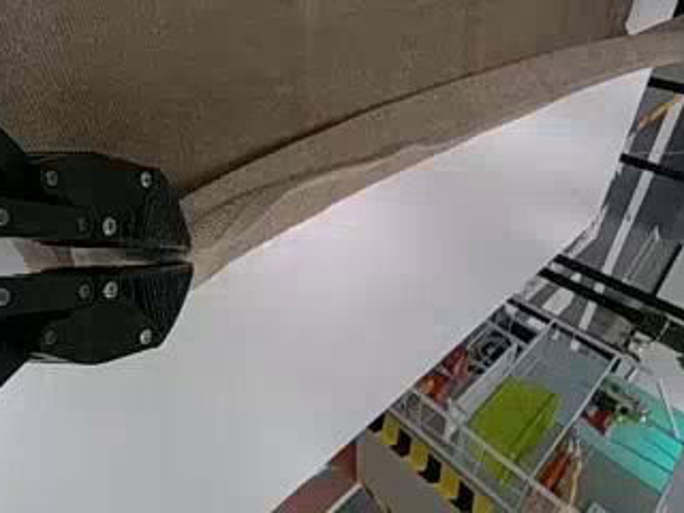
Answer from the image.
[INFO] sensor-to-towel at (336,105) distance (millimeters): 336
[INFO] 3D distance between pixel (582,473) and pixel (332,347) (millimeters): 2275
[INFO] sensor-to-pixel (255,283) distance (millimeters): 371
